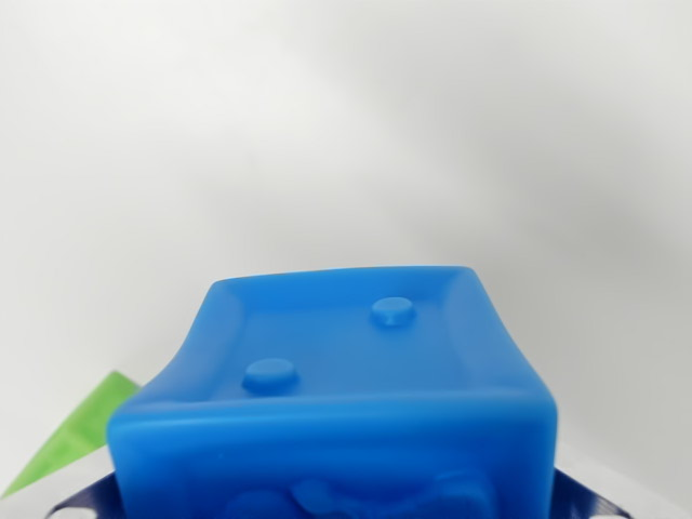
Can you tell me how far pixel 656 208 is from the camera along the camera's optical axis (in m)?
0.265

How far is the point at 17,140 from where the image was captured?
255 mm

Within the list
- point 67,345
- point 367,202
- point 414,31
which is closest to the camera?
point 414,31

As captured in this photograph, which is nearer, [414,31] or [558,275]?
[414,31]

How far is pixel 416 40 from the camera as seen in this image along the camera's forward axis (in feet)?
0.798

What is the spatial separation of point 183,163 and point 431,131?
4.62 inches

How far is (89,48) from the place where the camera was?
244 millimetres

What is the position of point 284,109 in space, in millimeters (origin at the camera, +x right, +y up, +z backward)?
(-32, 69, -251)

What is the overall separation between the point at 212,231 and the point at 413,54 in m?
0.125

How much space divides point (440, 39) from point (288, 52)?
68 millimetres

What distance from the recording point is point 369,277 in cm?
10.5

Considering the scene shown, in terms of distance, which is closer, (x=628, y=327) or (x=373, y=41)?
(x=373, y=41)

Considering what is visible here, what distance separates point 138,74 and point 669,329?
28.6 centimetres

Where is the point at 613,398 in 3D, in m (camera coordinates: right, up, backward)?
(0.138, -0.073, -0.294)

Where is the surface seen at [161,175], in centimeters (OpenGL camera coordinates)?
(-9.1, 4.0, -26.0)

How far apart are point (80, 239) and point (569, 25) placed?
0.247 meters

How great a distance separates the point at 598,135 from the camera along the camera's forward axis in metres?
0.255

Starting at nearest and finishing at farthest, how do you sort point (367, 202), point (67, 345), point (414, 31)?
point (414, 31) < point (367, 202) < point (67, 345)

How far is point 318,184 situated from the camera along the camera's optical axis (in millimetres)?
261

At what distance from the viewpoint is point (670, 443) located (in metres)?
0.302

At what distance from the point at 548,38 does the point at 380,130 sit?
0.274ft

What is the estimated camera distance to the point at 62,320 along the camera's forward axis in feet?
0.920

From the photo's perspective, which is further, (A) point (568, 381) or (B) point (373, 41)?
(A) point (568, 381)
